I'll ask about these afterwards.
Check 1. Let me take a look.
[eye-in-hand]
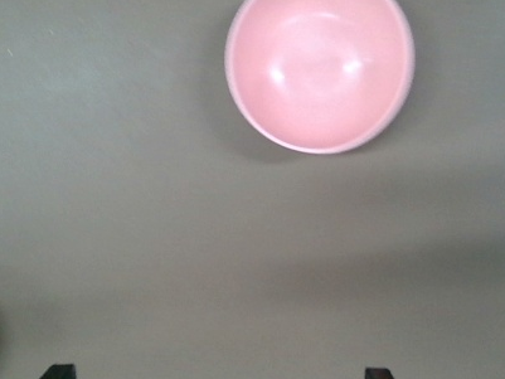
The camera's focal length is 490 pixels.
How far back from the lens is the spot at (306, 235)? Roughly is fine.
0.44 m
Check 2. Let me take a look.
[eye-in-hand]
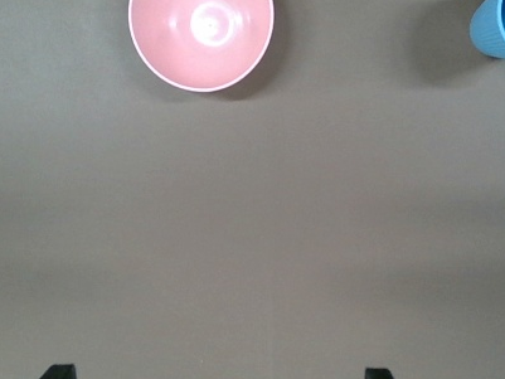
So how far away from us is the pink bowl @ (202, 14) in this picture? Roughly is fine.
0.49 m
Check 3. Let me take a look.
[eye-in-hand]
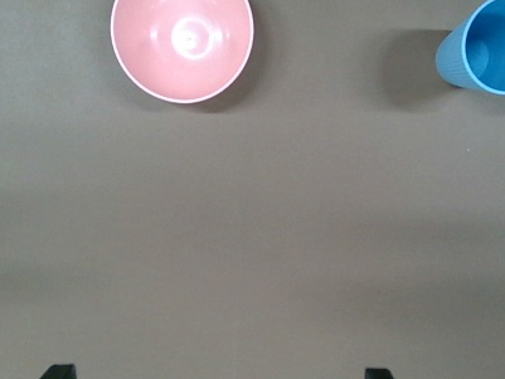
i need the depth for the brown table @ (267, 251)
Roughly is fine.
0.55 m
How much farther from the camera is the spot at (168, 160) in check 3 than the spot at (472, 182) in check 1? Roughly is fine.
0.11 m
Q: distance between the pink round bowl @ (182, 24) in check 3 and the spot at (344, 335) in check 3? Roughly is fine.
0.38 m
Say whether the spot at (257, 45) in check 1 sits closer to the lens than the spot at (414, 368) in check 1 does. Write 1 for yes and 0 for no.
1
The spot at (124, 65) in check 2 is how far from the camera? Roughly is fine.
0.52 m
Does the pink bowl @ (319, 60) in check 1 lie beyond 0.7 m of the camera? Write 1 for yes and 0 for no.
0
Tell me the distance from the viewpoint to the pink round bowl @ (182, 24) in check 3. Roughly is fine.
0.50 m
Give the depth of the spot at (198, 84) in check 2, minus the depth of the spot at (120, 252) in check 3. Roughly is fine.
-0.08 m
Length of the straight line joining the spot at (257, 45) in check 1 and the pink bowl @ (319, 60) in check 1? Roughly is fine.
0.05 m
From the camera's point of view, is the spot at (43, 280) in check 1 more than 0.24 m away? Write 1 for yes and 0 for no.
1
